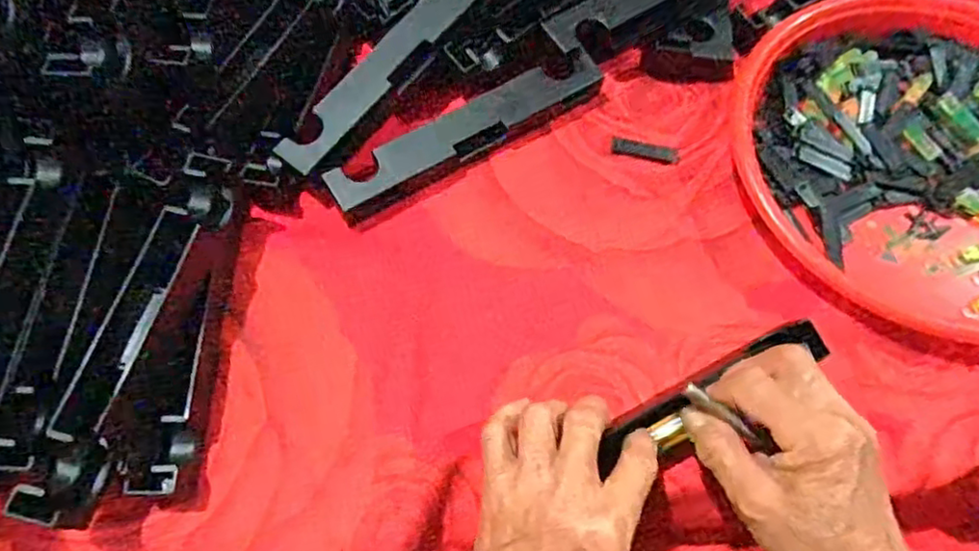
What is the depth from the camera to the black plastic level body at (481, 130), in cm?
41.8
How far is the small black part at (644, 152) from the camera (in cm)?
43.3
